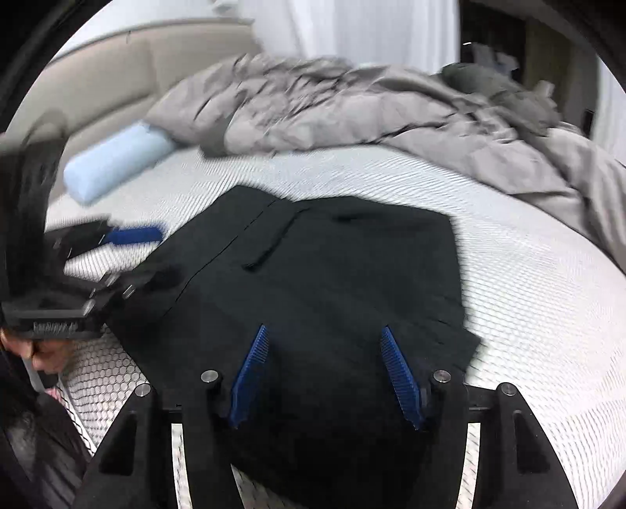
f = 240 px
**Question:** Give an estimate of the distance between the spot at <367, 117> and the spot at <305, 281>. Measure in mm.
**Answer:** 595

**Question:** Give the pixel coordinates of a crumpled grey duvet.
**Answer:** <372, 114>

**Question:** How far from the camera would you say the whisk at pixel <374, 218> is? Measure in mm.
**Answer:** not in the image

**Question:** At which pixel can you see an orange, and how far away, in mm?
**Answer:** orange not found

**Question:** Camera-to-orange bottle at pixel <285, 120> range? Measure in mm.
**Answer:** no orange bottle in this image

